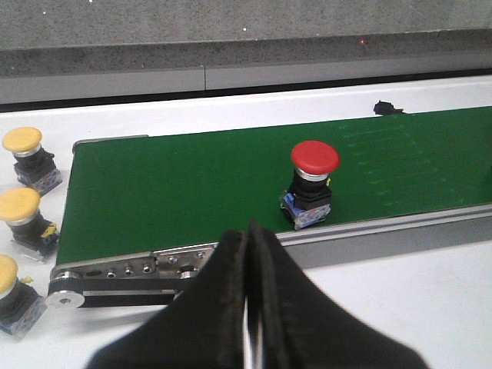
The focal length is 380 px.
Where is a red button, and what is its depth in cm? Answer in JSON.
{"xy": [313, 157], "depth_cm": 30.4}
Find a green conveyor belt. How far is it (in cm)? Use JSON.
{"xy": [146, 194], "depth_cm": 36.3}
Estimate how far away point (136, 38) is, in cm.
52.5
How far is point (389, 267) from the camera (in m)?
0.40
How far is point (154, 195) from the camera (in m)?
0.36
